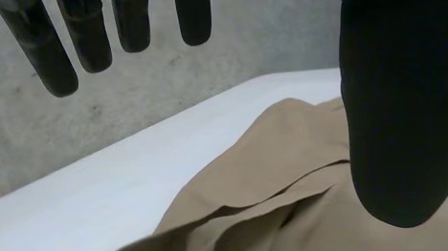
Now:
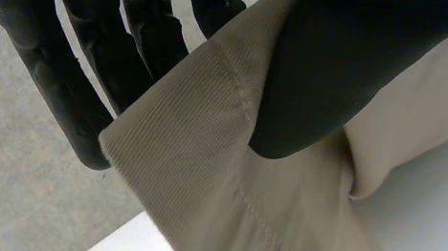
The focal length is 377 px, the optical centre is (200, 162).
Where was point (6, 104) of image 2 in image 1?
out of view
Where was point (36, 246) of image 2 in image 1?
out of view
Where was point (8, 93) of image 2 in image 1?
out of view
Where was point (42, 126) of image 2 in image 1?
out of view
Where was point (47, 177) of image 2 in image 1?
out of view
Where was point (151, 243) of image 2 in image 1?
out of view
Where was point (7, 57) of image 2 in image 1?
out of view
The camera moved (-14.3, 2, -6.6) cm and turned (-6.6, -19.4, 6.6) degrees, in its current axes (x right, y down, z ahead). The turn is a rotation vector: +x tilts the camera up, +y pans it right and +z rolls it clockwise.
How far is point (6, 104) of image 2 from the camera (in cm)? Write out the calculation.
Same point in image 1: out of view, so can't triangulate
Depth ≈ 62.8 cm
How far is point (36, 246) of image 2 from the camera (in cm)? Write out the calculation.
Same point in image 1: out of view, so can't triangulate
Depth ≈ 68.2 cm
